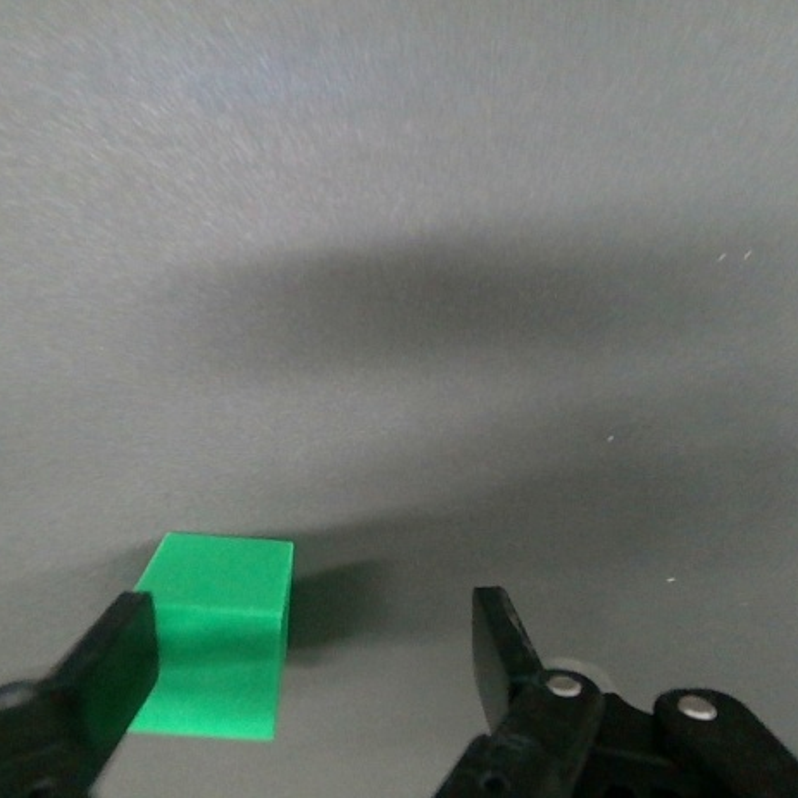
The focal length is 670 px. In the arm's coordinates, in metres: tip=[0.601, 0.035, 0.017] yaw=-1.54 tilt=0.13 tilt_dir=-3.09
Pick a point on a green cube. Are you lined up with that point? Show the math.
Green cube: pixel (221, 590)
Spot straight below the gripper: (320, 605)
Gap right in the picture ~ -0.020 m
Gap up in the picture ~ 0.019 m
Picture right, in the arm's axes = (cos(yaw), sin(yaw)) = (cos(-1.54), sin(-1.54)) = (0.031, -1.000)
Picture up, in the arm's axes = (-sin(yaw), cos(yaw)) = (1.000, 0.031)
Move = gap right * picture right + gap up * picture up = -0.020 * (0.031, -1.000) + 0.019 * (1.000, 0.031) = (0.018, 0.021) m
Goal = tip + move = (0.601, 0.035) + (0.018, 0.021) = (0.619, 0.056) m
Distance to move = sqrt(0.018**2 + 0.021**2) = 0.028 m
Lined up (within 0.02 m)? 0.028 >= 0.02, so no
